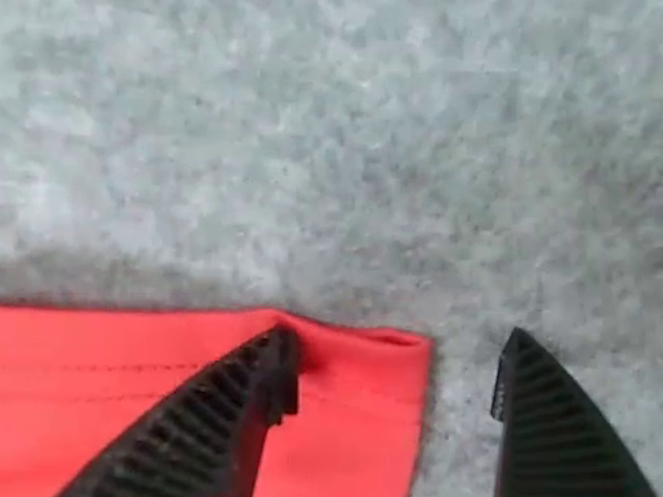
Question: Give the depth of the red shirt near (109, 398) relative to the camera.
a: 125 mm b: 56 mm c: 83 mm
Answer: a

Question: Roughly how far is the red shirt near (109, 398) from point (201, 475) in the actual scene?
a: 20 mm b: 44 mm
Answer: b

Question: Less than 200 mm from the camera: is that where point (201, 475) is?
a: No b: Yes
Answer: b

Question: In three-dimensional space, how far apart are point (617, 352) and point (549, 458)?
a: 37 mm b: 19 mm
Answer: a

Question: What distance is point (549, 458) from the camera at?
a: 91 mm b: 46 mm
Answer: a

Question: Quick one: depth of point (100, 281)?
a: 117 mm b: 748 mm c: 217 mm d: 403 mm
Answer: a

